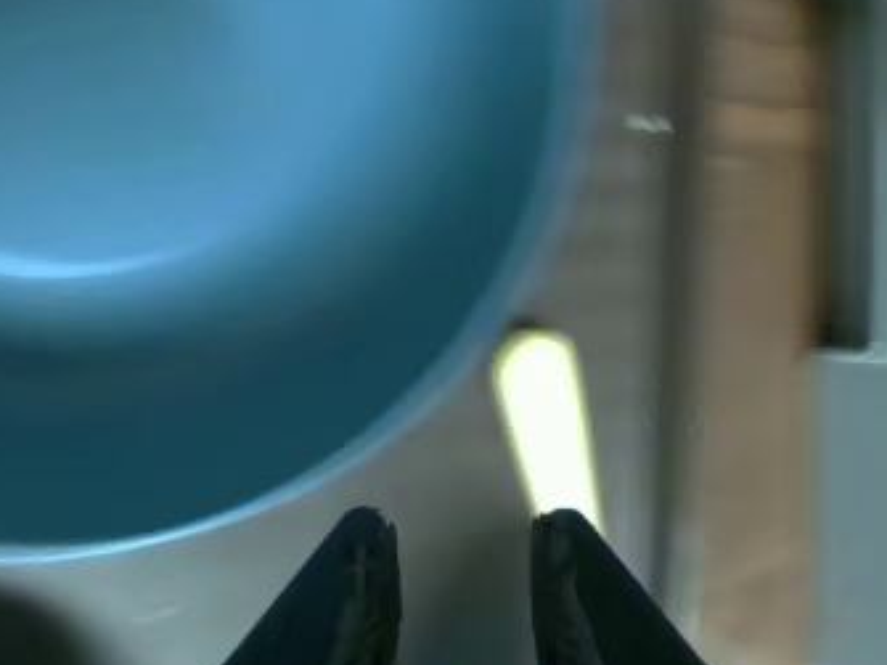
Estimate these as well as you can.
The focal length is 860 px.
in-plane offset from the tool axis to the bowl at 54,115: 3 inches left and 1 inch up.
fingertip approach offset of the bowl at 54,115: 4 inches.
